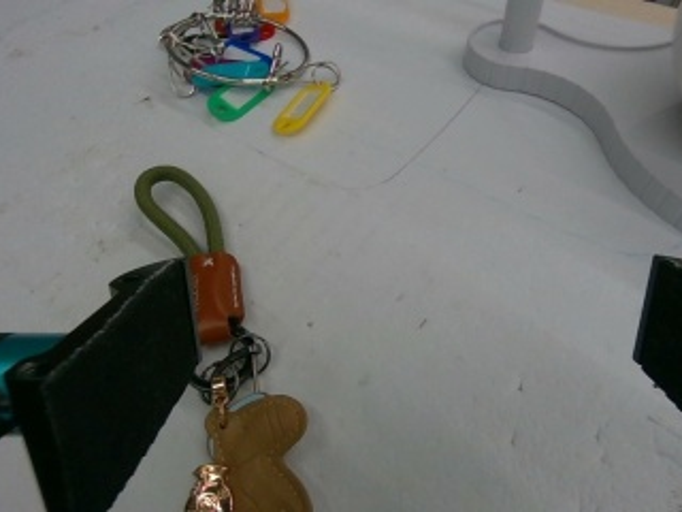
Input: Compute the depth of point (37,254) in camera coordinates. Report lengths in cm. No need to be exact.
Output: About 22 centimeters
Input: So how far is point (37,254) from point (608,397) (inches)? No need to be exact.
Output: About 10 inches
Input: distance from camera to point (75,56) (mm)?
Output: About 328 millimeters
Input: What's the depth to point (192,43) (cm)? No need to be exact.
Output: About 31 centimeters
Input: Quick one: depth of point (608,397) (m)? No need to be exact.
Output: About 0.16 meters
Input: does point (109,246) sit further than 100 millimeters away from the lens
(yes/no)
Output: Yes
